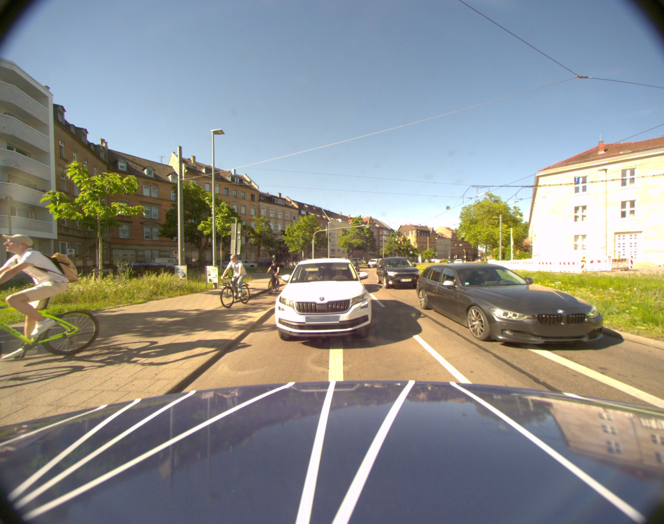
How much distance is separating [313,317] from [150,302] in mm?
7950

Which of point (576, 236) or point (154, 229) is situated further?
point (154, 229)

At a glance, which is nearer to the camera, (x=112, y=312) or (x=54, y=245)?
(x=112, y=312)

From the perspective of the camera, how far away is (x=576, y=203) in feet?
93.5

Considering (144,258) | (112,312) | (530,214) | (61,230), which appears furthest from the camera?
(530,214)

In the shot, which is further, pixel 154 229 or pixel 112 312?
pixel 154 229

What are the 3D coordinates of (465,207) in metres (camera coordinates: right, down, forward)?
(35.44, -15.15, 62.42)

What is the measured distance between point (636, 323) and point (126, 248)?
167ft

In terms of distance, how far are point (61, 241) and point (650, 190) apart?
6325cm

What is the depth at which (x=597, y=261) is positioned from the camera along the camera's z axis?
1904cm

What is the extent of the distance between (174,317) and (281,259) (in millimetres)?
68143

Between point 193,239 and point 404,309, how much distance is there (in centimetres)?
3371

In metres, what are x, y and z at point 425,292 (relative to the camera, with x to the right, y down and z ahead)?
(2.60, 0.78, 6.58)

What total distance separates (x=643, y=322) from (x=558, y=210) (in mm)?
34363

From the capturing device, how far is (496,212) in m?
53.5

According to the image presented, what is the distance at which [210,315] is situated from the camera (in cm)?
739

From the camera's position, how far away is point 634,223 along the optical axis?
25.7m

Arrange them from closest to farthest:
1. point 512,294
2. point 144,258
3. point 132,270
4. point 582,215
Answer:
point 512,294, point 132,270, point 582,215, point 144,258

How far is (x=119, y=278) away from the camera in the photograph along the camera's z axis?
9.92m

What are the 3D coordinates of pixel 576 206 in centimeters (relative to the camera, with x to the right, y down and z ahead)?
(2977, -713, 2854)

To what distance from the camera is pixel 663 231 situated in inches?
968

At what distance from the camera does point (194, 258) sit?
45.1m

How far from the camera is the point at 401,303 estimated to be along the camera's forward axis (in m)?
8.87
